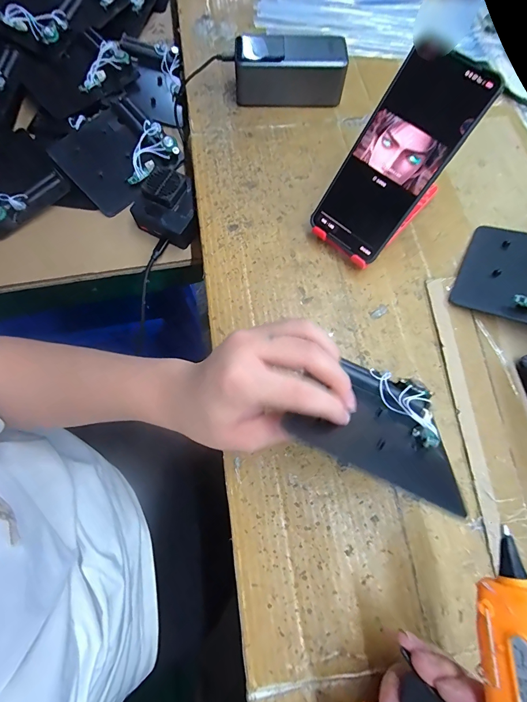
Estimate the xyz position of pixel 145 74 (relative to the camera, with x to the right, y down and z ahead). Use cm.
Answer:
(-16.9, -39.5, 48.6)

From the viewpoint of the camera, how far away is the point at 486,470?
0.282 metres

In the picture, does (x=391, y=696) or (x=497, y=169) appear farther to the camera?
(x=497, y=169)

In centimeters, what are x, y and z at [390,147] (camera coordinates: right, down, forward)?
(11.1, -17.7, 29.7)

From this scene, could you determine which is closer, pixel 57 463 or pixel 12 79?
pixel 57 463

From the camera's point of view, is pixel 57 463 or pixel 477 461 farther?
pixel 57 463

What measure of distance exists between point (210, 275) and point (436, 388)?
24.0 centimetres

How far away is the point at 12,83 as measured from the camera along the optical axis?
0.460 metres

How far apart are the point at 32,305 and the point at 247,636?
75.7 cm

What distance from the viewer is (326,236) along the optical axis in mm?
343

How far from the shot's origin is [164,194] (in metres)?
0.390

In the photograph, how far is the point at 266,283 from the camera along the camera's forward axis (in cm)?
34.3

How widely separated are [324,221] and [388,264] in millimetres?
80

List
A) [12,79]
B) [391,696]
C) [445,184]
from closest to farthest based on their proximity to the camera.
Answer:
1. [391,696]
2. [445,184]
3. [12,79]

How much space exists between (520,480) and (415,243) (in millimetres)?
239

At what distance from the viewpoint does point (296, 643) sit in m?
0.244

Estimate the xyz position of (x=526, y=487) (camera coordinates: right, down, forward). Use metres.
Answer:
(0.213, 0.111, 0.276)

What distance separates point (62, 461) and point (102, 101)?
46.1 centimetres

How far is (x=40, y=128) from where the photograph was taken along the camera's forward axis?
466mm

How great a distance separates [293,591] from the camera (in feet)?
0.836

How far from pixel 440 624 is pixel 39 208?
584 mm

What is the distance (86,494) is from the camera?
0.342m

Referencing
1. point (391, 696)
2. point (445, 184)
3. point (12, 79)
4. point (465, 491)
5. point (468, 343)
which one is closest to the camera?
point (391, 696)
